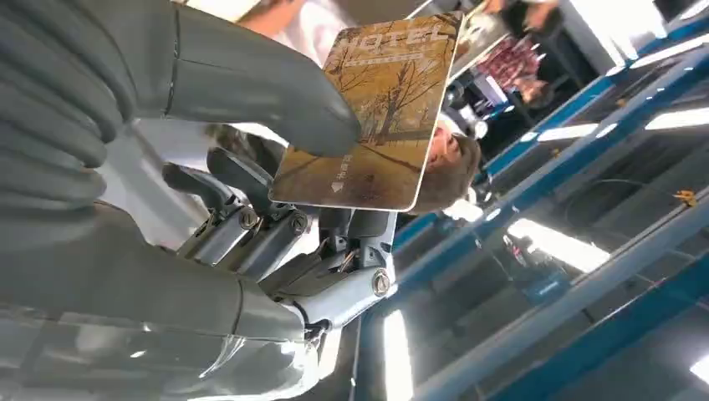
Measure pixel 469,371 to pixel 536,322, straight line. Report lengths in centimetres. roughly 58.3 cm
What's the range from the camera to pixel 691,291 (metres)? roughly 1.982 m
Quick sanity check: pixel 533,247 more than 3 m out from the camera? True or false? false
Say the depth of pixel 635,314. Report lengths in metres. roughly 2.024 m
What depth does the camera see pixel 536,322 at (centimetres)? roughly 239.4 cm
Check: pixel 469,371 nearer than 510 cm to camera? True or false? true
